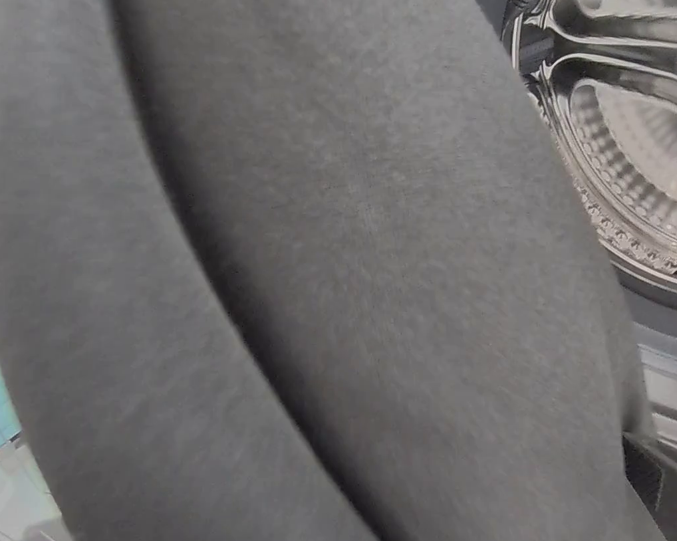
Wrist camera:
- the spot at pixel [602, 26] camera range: 286 mm
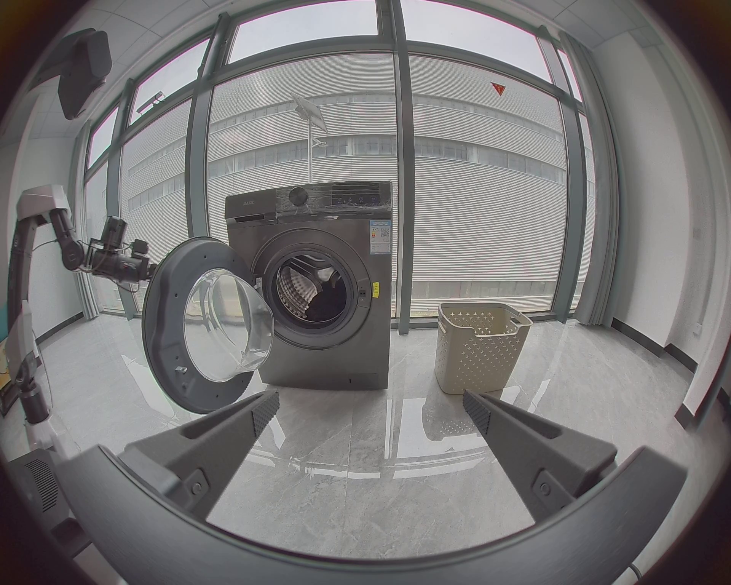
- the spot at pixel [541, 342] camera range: 1066 mm
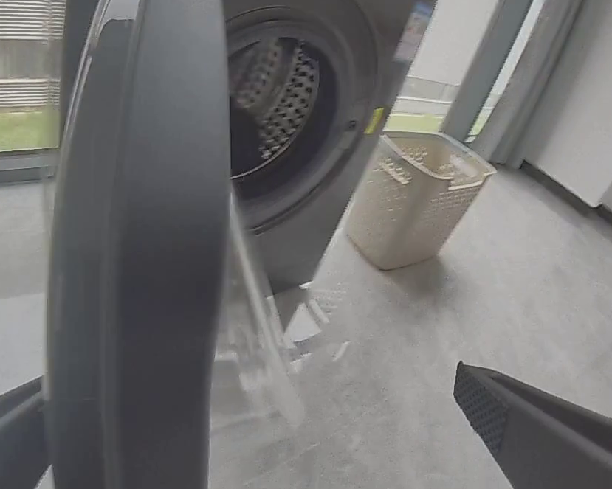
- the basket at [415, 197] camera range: 982 mm
